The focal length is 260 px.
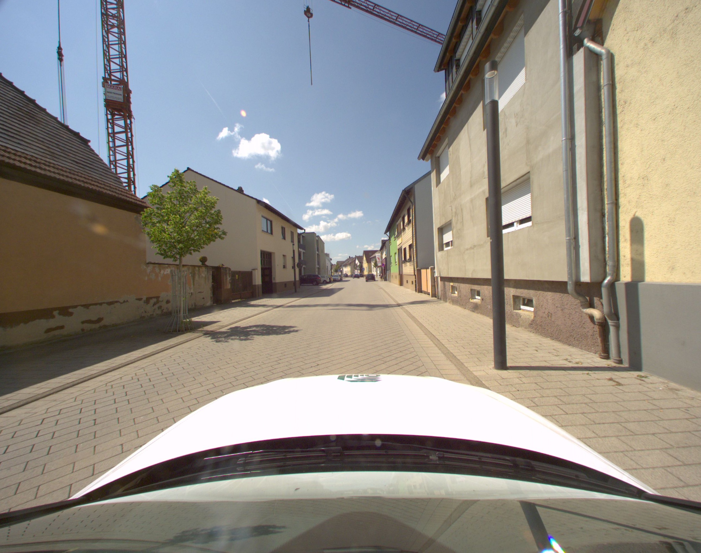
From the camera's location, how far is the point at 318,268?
2319 inches

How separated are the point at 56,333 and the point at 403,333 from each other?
9.22 meters

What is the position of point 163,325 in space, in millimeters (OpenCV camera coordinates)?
(-6257, 1627, 8540)

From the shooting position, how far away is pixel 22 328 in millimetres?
6318

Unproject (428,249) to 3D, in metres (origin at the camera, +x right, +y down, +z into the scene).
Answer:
(5.05, -1.74, 18.16)

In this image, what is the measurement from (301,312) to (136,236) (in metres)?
6.59

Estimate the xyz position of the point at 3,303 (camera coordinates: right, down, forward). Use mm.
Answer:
(-8038, 654, 5990)

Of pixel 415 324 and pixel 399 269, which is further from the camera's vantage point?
pixel 399 269

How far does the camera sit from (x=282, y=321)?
338 inches

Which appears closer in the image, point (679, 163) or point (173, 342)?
point (679, 163)

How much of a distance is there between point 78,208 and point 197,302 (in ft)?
20.1

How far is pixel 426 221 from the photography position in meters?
18.2

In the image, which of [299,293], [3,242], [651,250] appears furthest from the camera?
[299,293]

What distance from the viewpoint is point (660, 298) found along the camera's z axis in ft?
10.4

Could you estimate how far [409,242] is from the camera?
2077 centimetres

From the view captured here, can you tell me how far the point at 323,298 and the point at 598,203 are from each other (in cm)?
1432

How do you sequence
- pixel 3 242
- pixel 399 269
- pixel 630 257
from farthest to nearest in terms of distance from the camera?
pixel 399 269, pixel 3 242, pixel 630 257

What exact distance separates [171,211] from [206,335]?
3663mm

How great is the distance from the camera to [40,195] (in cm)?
677

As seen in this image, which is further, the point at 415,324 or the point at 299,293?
the point at 299,293

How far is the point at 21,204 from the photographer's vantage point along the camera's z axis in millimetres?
6372

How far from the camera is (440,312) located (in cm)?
888

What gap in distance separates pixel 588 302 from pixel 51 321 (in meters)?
12.1
